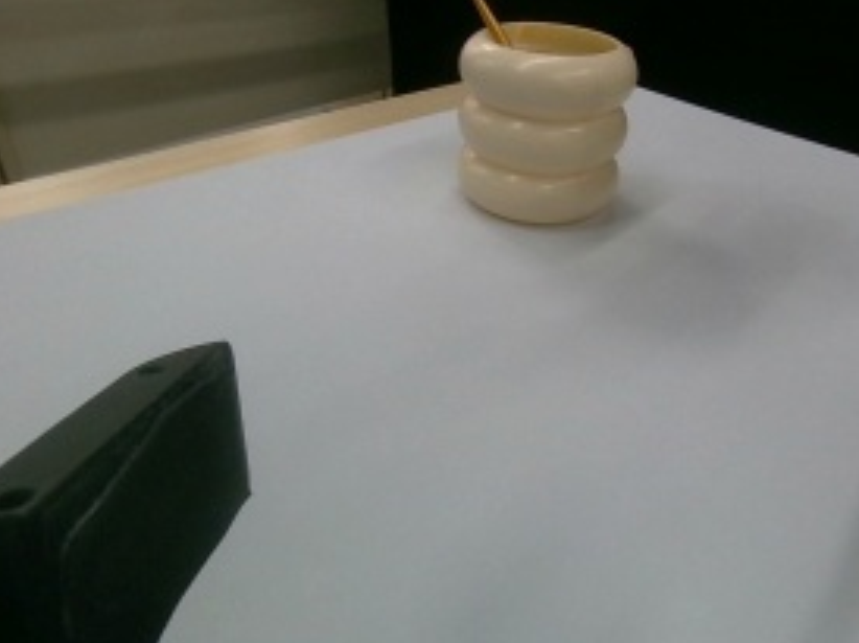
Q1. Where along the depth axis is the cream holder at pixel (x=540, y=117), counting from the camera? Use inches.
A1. 14.7

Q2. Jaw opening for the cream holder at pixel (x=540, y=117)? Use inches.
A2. 3.8

